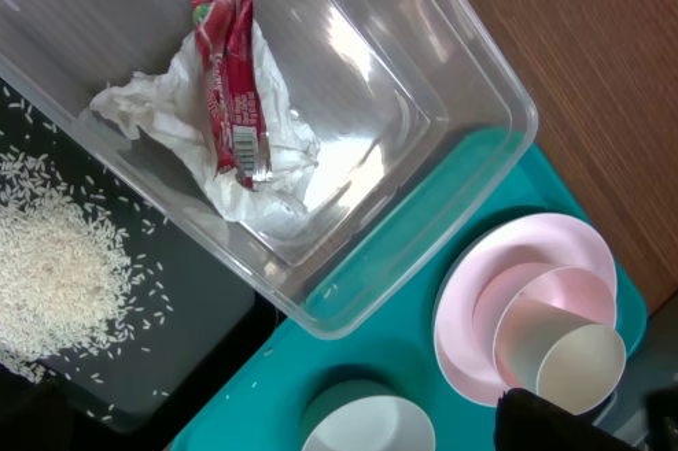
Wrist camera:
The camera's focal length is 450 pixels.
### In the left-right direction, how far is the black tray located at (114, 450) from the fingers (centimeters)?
For the black tray: 13.7 cm left.

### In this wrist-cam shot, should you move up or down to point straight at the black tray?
Down, in its own frame.

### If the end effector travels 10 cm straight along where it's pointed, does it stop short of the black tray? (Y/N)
Y

